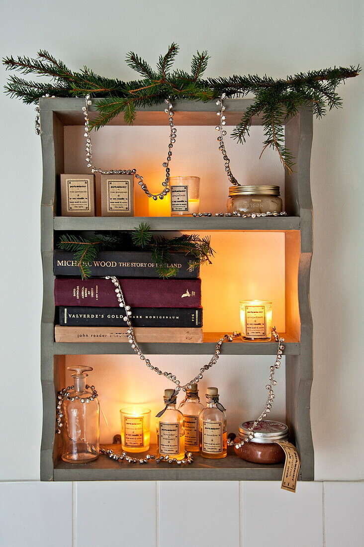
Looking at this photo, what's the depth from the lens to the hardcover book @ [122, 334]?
49.7 in
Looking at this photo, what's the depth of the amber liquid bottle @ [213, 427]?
51.8 in
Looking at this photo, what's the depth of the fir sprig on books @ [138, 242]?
49.1 in
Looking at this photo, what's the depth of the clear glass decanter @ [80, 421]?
52.2 in
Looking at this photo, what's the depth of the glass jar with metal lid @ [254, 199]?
50.3 in
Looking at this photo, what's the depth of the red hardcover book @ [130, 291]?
49.7 in
